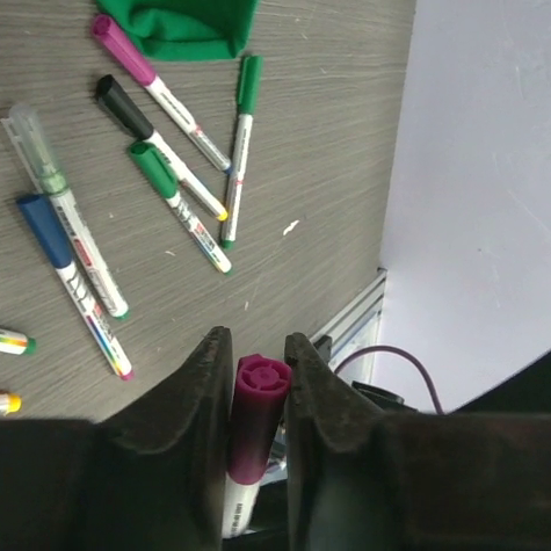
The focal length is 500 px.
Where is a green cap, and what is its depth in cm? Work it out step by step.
Location: (254, 60)
Edge pixels: (244, 113), (252, 56)
Apparent span = √((252 - 244)² + (113 - 56)²) = 58 px
Real span ≈ 4.0 cm
Distance from the camera = focal length · real span / apparent span = 500 · 4.0 / 58 = 34.5 cm
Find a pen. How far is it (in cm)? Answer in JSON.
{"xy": [33, 203], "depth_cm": 23.2}
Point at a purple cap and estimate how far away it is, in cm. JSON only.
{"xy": [261, 389], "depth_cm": 11.0}
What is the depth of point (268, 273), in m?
0.467
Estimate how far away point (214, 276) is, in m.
0.394
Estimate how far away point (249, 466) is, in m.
0.119
